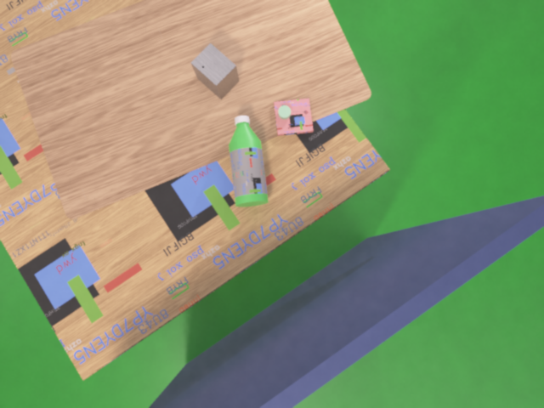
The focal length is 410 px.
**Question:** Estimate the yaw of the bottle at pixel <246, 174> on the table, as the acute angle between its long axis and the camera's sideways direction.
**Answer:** 83 degrees

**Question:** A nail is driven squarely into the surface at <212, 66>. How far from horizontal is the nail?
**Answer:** 90 degrees

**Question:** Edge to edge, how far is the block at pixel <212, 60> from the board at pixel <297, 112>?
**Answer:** 0.091 metres

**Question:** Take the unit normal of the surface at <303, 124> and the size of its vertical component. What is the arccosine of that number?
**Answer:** 0 degrees

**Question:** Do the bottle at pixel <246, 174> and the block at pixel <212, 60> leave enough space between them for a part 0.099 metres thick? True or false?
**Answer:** False

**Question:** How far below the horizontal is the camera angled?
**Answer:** 82 degrees

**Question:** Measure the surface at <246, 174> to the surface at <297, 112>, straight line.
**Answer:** 0.187 metres

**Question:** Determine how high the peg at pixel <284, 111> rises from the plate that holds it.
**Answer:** 0.012 metres

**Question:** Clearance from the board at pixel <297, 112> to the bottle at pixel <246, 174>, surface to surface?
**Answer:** 0.044 metres

